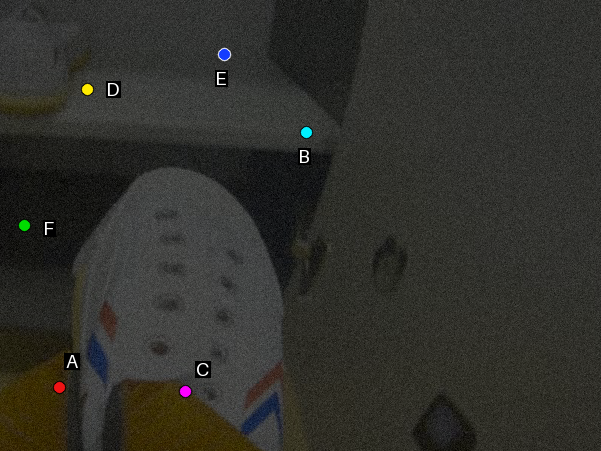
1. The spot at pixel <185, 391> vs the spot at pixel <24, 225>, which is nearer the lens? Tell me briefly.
It looks like the spot at pixel <185, 391> is nearer.
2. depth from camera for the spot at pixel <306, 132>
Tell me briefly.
It's about 374 millimeters away.
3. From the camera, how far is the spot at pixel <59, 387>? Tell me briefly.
Its depth is about 115 millimeters.
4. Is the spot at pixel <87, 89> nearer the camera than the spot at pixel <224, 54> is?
yes
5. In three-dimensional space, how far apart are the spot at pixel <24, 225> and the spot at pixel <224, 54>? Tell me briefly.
approx 335 millimeters
